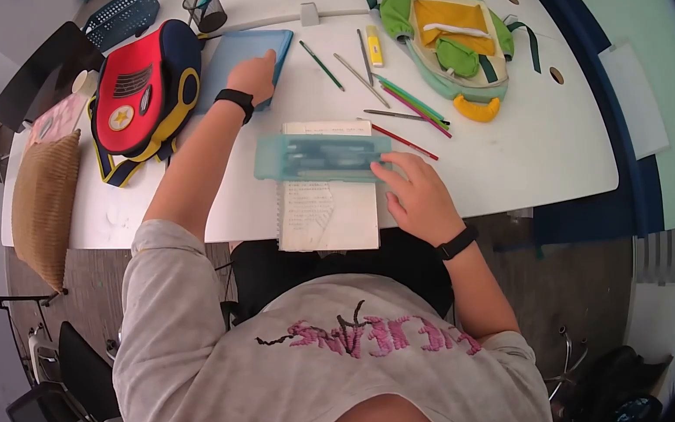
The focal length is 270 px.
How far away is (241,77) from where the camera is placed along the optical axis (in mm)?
397

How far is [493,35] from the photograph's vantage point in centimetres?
45.8

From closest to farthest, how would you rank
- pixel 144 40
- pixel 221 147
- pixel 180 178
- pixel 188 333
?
pixel 188 333 < pixel 180 178 < pixel 221 147 < pixel 144 40

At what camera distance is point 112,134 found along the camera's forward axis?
37.8cm

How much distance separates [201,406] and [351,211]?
327 millimetres

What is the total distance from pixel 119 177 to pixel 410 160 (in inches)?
23.05

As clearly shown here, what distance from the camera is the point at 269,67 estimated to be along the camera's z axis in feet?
1.363

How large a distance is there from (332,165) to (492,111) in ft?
1.164

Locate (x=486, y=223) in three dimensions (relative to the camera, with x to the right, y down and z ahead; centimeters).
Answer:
(76.9, 7.0, 123.1)

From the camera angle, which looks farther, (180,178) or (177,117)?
(177,117)

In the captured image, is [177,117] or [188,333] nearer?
[188,333]

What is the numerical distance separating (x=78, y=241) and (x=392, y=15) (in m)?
0.950

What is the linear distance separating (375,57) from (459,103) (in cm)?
19.5

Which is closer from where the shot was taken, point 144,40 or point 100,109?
point 100,109

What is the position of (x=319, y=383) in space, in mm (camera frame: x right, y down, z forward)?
(-13, 165, 216)

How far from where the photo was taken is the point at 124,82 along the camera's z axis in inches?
15.92

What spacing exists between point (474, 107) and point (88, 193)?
0.926 meters

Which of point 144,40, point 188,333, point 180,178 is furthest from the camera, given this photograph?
point 144,40

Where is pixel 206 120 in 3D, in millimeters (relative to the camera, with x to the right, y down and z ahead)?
(-186, -130, 335)

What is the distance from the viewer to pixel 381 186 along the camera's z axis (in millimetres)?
418

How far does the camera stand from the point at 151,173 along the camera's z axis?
473 millimetres

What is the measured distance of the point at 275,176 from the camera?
0.397 meters

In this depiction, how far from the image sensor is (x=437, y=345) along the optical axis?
0.910ft
